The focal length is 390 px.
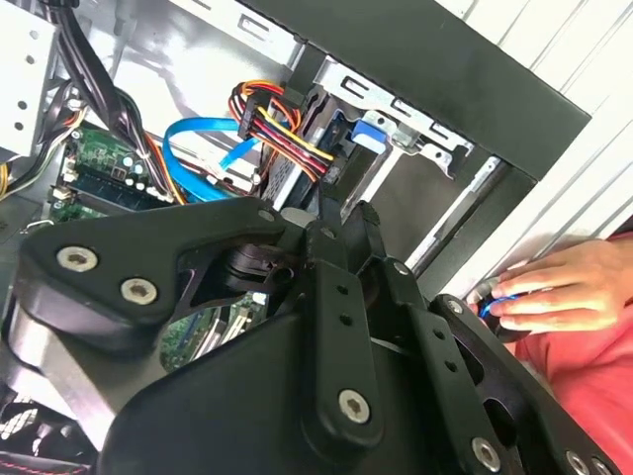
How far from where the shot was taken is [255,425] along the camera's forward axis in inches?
2.37

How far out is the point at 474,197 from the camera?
0.657 ft

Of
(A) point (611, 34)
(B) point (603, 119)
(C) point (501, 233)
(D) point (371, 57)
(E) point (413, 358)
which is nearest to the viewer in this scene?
(E) point (413, 358)

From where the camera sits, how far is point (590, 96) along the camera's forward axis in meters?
0.352

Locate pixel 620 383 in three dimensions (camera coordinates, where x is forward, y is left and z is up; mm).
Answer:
(534, -421, -203)

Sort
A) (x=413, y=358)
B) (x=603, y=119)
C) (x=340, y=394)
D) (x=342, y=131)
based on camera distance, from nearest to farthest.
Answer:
(x=340, y=394) → (x=413, y=358) → (x=342, y=131) → (x=603, y=119)

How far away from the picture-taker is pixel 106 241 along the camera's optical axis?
74mm

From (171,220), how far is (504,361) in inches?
3.50

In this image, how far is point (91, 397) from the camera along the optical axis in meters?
0.062

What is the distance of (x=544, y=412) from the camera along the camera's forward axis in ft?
0.281

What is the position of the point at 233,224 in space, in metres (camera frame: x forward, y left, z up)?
(0.099, 0.020, 0.003)

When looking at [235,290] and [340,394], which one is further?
[235,290]

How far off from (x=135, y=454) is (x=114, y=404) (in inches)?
0.52

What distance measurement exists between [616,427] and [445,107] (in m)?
0.584

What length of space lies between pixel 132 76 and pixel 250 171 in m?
0.121

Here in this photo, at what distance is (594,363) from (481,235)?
53.3 centimetres

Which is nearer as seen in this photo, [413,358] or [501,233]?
[413,358]

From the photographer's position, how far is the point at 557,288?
40.3cm

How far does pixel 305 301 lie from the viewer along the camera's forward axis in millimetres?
89

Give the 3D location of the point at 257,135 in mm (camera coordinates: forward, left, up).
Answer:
(196, 28, 50)

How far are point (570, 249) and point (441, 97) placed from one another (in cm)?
35.6

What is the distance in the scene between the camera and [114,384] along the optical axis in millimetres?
63

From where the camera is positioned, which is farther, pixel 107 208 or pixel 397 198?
pixel 107 208
